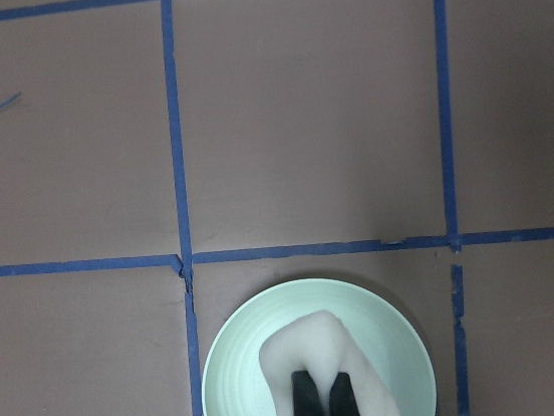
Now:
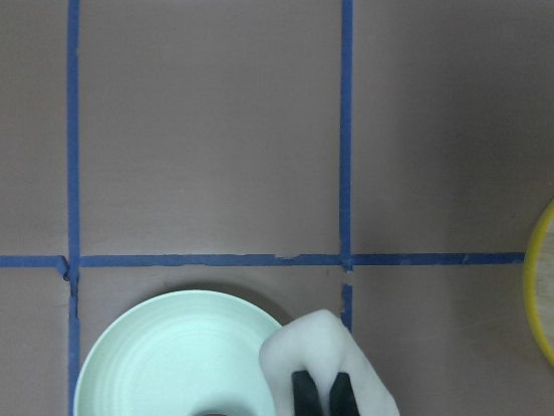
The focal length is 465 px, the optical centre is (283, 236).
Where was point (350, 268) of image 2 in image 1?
[459, 248]
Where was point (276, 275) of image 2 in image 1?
[384, 260]
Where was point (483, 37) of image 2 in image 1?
out of view
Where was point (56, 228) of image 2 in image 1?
[168, 228]
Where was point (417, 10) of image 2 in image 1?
out of view
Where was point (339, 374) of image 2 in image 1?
on the gripper
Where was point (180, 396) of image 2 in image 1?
hidden
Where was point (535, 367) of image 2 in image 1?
out of view
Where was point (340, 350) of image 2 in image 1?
moved
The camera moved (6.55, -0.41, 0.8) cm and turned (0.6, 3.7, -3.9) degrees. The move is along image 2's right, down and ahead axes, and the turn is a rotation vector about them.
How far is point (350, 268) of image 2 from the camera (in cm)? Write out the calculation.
Match in image 1: (459, 248)
Lens distortion: small
Corrected for the turn = (459, 248) rotated by (-0.6, -3.7, 3.9) degrees = (424, 263)
Shift in x = 424 - 350 = 74 px
Pixels from centre = 424 - 283 = 141 px
Depth = (focal length * move right - pixels from centre * move ahead) / shift = (465 * 6.55 - 141 * 0.8) / 74 = (3045.75 - 112.8) / 74 = 2932.95 / 74 = 39.6 cm
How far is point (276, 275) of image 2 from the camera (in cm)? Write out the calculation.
Match in image 1: (384, 260)
Lens distortion: small
Corrected for the turn = (384, 260) rotated by (-0.6, -3.7, 3.9) degrees = (351, 270)
Shift in x = 351 - 276 = 75 px
Pixels from centre = 351 - 283 = 68 px
Depth = (focal length * move right - pixels from centre * move ahead) / shift = (465 * 6.55 - 68 * 0.8) / 75 = (3045.75 - 54.4) / 75 = 2991.35 / 75 = 39.9 cm
